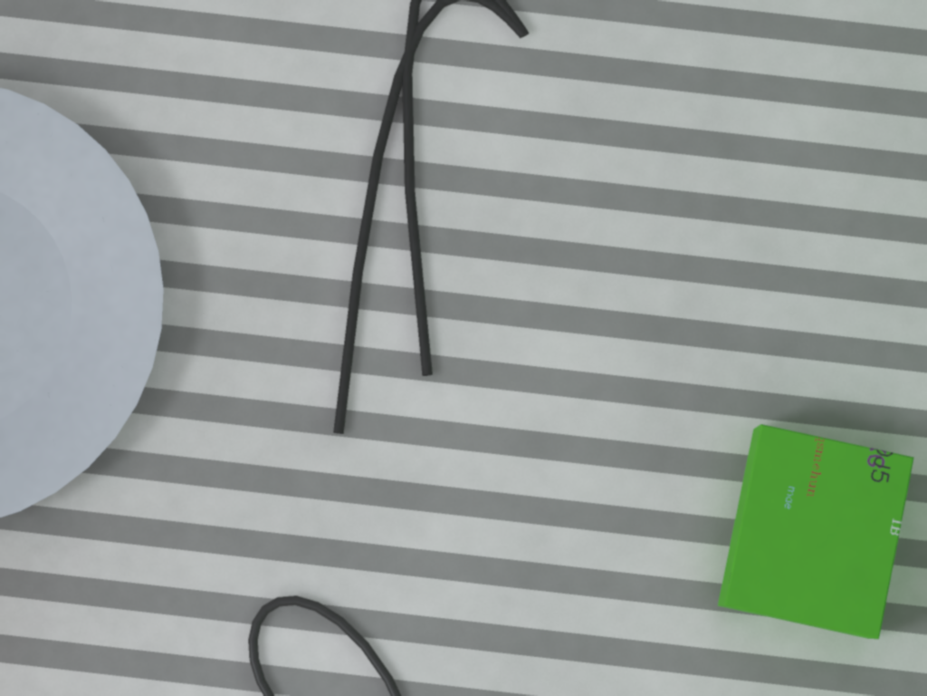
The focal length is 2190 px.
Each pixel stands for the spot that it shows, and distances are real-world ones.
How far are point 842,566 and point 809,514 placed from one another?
0.028m

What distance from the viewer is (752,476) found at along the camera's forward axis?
1.003 m

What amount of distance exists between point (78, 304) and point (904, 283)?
0.393 m

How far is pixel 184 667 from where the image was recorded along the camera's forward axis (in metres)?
1.021

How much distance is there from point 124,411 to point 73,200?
10.5 centimetres

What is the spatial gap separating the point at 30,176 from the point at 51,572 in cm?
18.7

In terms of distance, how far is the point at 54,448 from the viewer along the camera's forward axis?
3.345 feet

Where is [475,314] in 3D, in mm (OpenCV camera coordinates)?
(6, -16, 1041)

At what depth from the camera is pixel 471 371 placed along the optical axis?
1.038m

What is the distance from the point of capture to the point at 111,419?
101.8cm

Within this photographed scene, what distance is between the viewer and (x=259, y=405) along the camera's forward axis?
3.399ft

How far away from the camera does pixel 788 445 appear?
1.005 meters

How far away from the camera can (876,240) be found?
1.046 m

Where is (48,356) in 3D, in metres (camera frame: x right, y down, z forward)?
(-0.196, 0.004, 1.035)
